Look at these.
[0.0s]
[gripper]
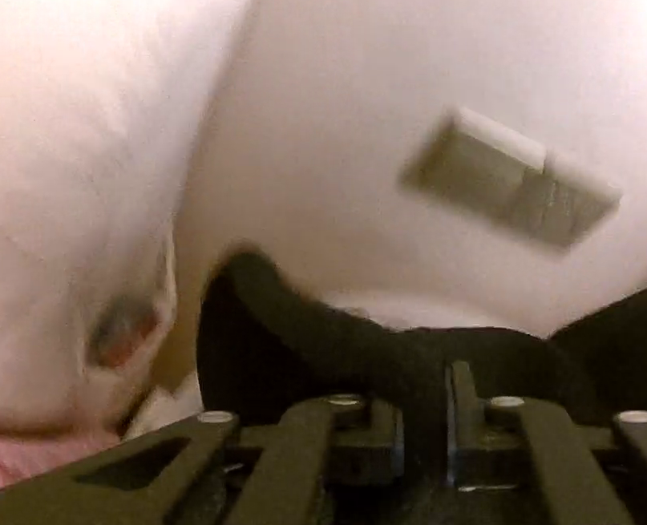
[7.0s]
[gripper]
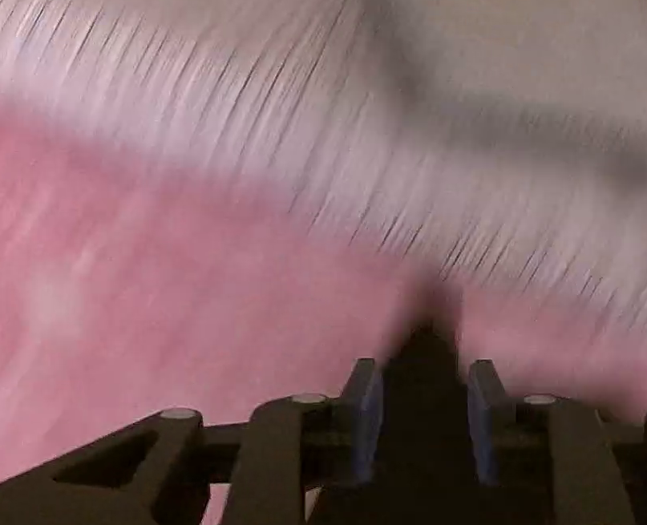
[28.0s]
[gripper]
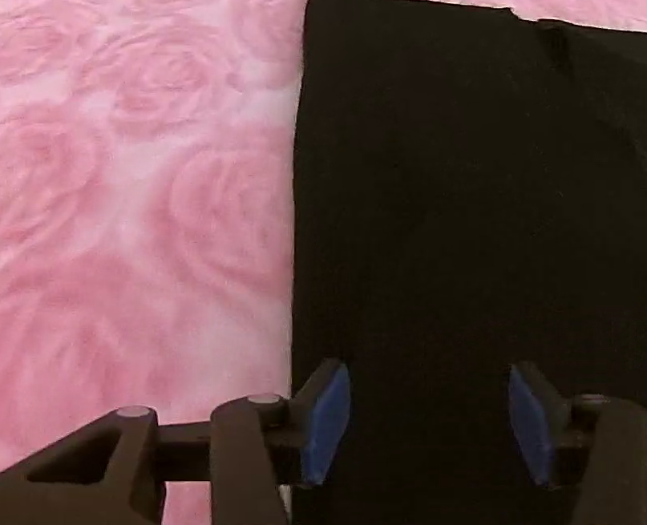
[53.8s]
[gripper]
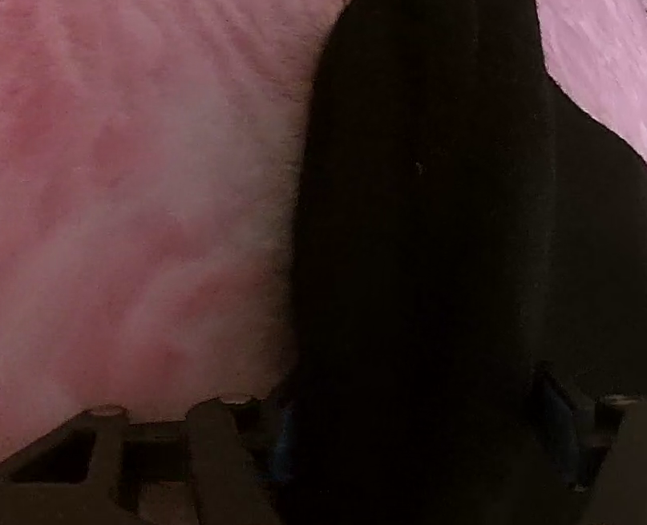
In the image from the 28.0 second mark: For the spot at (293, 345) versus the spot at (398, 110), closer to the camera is the spot at (293, 345).
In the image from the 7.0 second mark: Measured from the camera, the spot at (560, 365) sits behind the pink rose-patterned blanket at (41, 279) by 81 mm.
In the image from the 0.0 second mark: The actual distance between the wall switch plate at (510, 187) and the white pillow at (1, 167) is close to 360 mm.
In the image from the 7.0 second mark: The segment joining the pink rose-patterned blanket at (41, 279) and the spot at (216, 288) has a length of 128 mm.
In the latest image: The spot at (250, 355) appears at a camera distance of 144 mm.
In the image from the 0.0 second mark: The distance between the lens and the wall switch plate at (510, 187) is 450 mm.
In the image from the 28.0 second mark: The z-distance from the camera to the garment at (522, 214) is 274 mm.
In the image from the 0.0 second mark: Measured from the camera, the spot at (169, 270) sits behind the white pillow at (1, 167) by 238 mm.
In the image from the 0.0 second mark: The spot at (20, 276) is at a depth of 317 mm.
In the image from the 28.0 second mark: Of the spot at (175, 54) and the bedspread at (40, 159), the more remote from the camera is the spot at (175, 54).
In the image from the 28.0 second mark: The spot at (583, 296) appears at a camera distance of 240 mm.
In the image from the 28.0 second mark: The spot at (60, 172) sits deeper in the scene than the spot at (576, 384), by 87 mm.
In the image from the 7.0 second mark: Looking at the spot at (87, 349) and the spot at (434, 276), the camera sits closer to the spot at (87, 349).
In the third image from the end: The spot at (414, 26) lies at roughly 471 mm from the camera.
